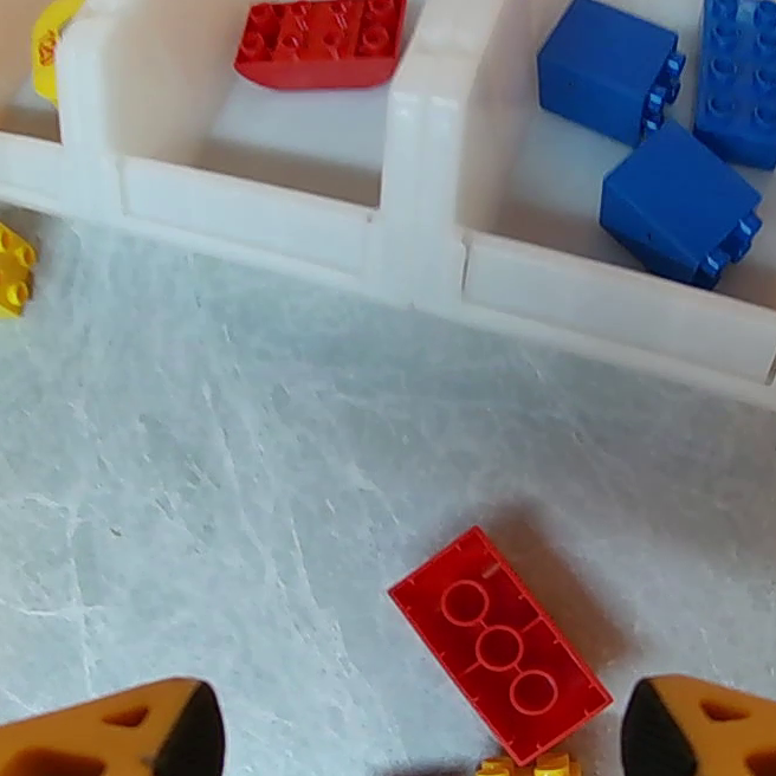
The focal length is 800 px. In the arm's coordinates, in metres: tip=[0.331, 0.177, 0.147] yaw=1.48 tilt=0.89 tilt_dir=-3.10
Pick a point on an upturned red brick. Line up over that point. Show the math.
Upturned red brick: at (498, 645)
Going straight down, the gripper lands at: (481, 653)
Gap right in the image: about 0.004 m
Gap up in the image: about 0.002 m
Image right, in the arm's axes = (cos(yaw), sin(yaw)) = (cos(1.48), sin(1.48)) = (0.091, 0.996)
Image up, in the arm's axes = (-sin(yaw), cos(yaw)) = (-0.996, 0.091)
Move = gap right * image right + gap up * image up = 0.004 * (0.091, 0.996) + 0.002 * (-0.996, 0.091) = (-0.002, 0.004) m
Goal = tip + move = (0.331, 0.177) + (-0.002, 0.004) = (0.329, 0.181) m
Distance to move = sqrt((-0.002)^2 + 0.004^2) = 0.004 m
Already lined up (within 0.02 m)? 0.004 < 0.02, so yes
